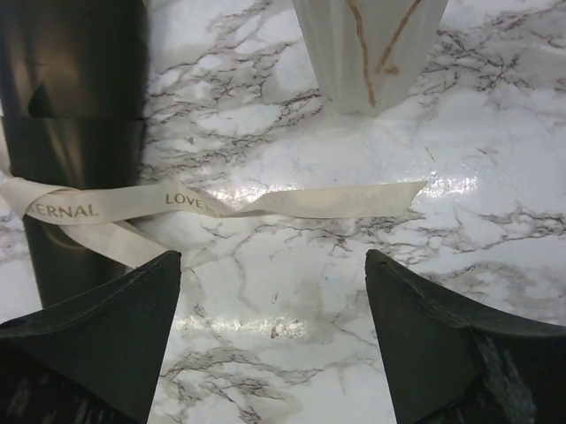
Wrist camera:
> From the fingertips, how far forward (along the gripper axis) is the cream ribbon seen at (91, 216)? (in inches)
3.5 inches.
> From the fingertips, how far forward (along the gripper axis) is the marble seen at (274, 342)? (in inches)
0.9 inches.
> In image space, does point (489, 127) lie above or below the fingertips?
Above.
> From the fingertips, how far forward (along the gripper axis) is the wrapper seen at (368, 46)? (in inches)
3.2 inches.
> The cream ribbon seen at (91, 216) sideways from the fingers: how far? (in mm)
Left 141 millimeters.
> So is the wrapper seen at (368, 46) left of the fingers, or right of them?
Right.
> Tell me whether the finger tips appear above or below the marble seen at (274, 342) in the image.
Above.
